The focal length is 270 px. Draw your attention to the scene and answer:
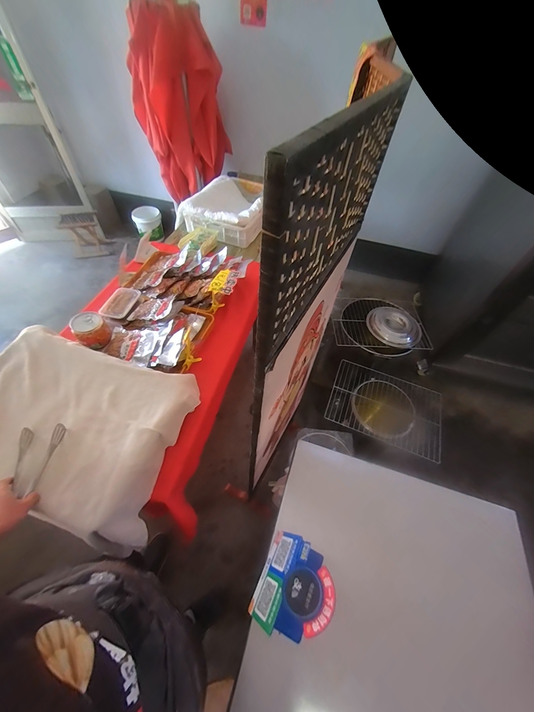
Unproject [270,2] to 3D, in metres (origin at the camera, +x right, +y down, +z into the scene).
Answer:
(0.021, -2.060, 1.550)

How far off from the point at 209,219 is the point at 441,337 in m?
1.603

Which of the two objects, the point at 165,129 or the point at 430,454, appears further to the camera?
the point at 165,129

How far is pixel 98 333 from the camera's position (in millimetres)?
969

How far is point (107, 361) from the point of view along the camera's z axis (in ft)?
2.884

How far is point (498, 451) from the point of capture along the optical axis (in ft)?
5.389

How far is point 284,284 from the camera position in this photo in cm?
31.9

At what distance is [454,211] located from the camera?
78.56 inches

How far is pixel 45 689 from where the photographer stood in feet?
0.707

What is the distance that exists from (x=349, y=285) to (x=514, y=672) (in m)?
2.624

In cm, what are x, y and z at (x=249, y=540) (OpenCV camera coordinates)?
(-8.2, 85.3, 123.1)

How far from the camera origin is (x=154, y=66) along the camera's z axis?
148.2cm

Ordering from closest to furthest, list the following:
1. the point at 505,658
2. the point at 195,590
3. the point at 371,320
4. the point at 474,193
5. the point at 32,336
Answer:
1. the point at 505,658
2. the point at 32,336
3. the point at 195,590
4. the point at 371,320
5. the point at 474,193

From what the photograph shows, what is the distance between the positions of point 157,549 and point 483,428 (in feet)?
6.770

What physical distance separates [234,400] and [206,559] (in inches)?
31.36

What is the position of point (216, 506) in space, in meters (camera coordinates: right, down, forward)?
(-0.263, 0.787, 1.394)

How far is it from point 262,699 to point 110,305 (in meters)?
1.239

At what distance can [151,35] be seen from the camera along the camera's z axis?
4.715ft

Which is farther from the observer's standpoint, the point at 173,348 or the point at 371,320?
the point at 371,320

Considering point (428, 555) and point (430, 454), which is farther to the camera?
point (430, 454)

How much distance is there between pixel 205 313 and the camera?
1.168 meters

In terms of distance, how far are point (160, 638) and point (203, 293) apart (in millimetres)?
1063

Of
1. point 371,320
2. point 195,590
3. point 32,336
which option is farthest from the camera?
point 371,320
